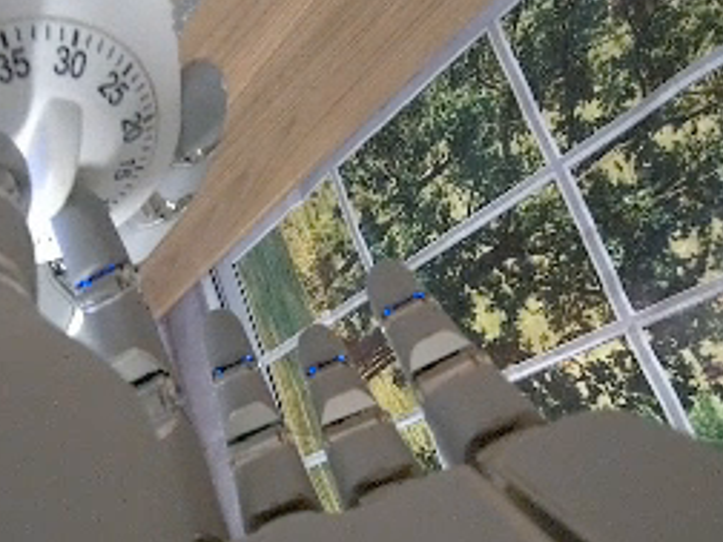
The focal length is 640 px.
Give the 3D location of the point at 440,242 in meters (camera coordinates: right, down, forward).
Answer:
(0.069, -0.022, 0.664)

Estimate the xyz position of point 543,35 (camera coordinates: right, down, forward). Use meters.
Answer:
(0.138, -0.172, 0.602)

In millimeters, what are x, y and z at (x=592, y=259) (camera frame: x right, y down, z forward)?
(178, -4, 583)

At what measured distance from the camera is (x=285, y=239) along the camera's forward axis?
79.1 centimetres

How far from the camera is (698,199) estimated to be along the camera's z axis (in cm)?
54.2

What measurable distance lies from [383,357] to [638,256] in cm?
25.2

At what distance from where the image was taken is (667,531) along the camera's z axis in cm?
6.7

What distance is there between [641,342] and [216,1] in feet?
1.322

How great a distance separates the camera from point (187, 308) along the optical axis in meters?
0.914

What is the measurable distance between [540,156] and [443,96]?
0.110 meters

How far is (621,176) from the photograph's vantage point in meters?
0.570

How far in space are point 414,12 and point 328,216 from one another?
22.6 cm

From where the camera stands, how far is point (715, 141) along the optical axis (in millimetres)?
535

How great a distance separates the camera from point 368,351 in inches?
28.25

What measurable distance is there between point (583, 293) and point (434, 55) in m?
0.244

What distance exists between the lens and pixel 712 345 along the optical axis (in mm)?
536

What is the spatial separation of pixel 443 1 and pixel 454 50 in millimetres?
64

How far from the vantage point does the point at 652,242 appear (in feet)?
1.830
